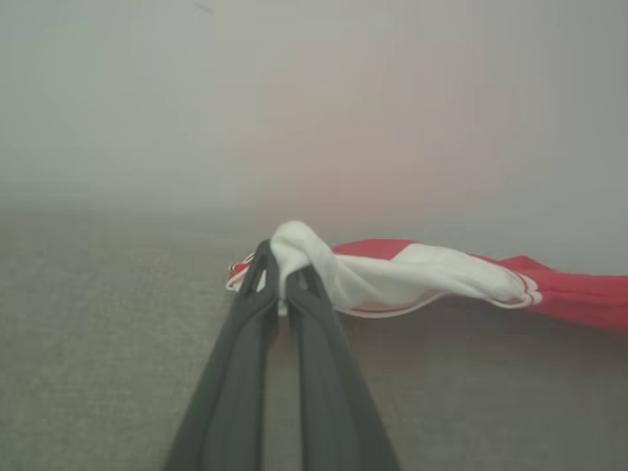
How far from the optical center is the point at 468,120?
1.285 ft

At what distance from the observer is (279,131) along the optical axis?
1.259ft

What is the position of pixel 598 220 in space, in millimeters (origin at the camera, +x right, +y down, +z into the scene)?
(446, -23, 510)

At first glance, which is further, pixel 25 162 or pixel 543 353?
pixel 25 162

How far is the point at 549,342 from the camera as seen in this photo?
0.314 m

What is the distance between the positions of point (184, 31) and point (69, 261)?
0.248 m

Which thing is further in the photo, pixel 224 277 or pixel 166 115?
pixel 166 115

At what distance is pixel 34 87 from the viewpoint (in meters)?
0.332

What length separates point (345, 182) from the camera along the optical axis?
433 millimetres

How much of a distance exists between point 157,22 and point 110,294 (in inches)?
10.67

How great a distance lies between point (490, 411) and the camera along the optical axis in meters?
0.231

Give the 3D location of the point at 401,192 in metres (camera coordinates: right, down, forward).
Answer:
(0.120, -0.060, 0.450)

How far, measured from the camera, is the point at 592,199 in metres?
0.484

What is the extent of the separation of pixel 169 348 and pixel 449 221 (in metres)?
0.420

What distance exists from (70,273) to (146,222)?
238mm

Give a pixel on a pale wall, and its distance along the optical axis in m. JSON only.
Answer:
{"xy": [141, 98], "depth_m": 0.349}

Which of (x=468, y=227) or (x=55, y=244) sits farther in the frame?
(x=468, y=227)

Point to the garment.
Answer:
(403, 275)

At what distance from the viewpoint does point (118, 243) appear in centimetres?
26.9
